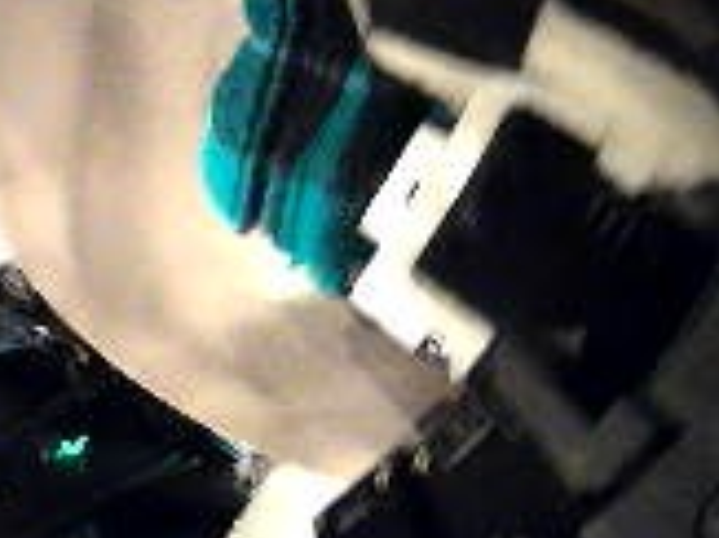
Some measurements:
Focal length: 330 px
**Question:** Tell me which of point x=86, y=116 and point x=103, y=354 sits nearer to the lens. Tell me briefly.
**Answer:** Looks like point x=86, y=116.

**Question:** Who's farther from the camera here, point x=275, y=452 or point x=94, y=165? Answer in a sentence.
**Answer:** Point x=275, y=452 is the farther one.

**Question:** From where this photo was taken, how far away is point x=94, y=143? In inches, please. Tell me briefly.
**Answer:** Roughly 3.5 inches from the viewpoint.

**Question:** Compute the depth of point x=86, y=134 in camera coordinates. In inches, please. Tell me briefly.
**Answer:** 3.5 inches.

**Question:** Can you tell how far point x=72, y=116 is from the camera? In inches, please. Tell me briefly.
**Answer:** 3.4 inches or so.

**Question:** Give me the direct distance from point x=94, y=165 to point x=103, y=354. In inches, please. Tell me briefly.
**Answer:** Around 4.6 inches.

